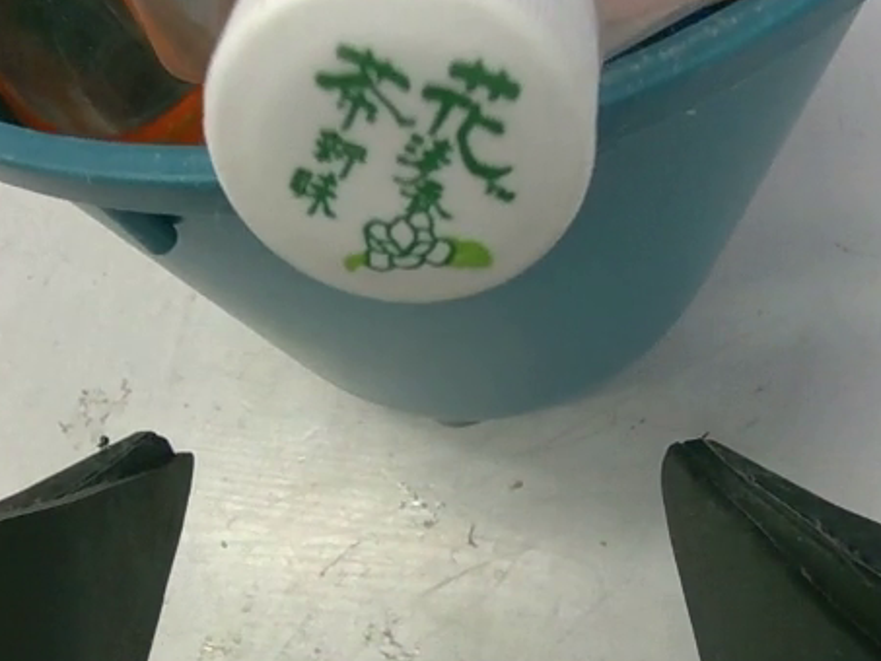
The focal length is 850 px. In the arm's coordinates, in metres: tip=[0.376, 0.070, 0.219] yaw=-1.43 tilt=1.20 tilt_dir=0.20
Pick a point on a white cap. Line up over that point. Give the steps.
White cap: at (401, 84)
Spot straight below the gripper: (422, 450)
Offset right in the image ≈ 0.015 m, after correcting for the viewing angle (in raw pixels, the point is left of the landing spot)
Offset up in the image ≈ 0.006 m
Image right, in the arm's axes = (cos(yaw), sin(yaw)) = (cos(-1.43), sin(-1.43)) = (0.140, -0.990)
Image up, in the arm's axes = (-sin(yaw), cos(yaw)) = (0.990, 0.140)
Move = offset right × image right + offset up × image up = 0.015 × (0.140, -0.990) + 0.006 × (0.990, 0.140) = (0.008, -0.014) m
Goal = tip + move = (0.376, 0.070) + (0.008, -0.014) = (0.384, 0.056) m
Length of the move = √(0.008² + (-0.014)²) = 0.016 m
Already lined up (within 0.02 m)? 0.016 < 0.02, so yes
